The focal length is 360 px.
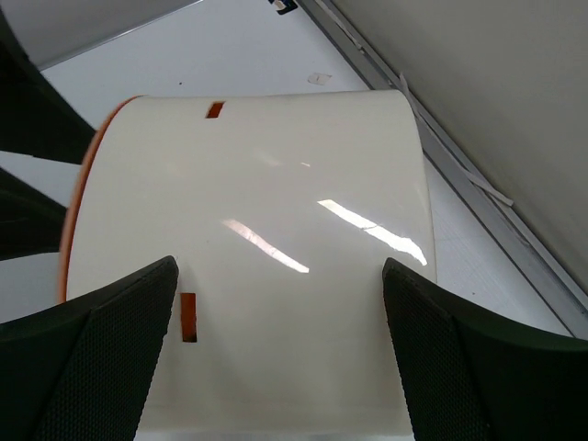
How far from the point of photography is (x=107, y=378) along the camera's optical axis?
0.093m

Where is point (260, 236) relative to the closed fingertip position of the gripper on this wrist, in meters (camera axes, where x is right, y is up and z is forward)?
(-0.008, 0.012, 0.006)

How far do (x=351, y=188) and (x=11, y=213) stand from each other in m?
0.166

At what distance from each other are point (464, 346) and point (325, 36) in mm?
575

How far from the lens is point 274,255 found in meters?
0.154

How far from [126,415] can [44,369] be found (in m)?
0.044

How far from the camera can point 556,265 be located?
39.4 centimetres

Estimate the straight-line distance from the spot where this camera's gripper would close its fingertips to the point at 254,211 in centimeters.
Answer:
2.7

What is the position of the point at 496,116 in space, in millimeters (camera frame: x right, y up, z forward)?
(221, 120, 390)

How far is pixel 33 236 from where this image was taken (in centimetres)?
18.9

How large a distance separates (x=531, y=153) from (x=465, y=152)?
0.098m

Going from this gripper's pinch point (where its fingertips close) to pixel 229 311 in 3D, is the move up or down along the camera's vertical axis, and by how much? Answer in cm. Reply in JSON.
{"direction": "down", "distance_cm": 2.0}

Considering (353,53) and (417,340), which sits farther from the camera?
(353,53)

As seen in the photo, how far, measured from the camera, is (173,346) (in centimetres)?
15.4

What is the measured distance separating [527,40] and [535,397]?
36.2 centimetres

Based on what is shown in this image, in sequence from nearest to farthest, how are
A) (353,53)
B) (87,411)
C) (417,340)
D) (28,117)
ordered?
(87,411) < (417,340) < (28,117) < (353,53)

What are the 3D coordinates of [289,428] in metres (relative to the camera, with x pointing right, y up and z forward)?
(-0.002, -0.087, 0.153)

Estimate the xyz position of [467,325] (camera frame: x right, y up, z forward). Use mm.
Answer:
(39, -22, 80)

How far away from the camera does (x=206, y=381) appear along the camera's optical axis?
0.153m

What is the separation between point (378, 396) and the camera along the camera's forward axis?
5.96 inches

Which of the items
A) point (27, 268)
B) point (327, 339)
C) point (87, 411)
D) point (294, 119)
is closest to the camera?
point (87, 411)

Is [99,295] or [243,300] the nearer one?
[99,295]

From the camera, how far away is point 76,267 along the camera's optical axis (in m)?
0.156

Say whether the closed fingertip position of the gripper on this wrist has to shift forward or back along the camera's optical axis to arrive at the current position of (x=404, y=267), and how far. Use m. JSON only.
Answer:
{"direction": "back", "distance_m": 0.018}

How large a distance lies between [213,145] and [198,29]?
0.518 meters

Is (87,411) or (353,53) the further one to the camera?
(353,53)

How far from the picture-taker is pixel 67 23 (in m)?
0.623
